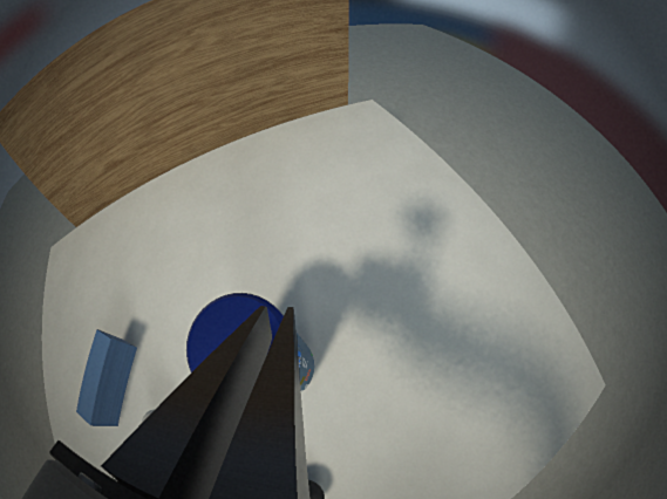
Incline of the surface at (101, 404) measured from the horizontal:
90°
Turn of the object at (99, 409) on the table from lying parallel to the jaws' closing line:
79°
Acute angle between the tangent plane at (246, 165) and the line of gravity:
90°
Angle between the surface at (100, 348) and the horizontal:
1°
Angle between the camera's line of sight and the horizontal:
60°
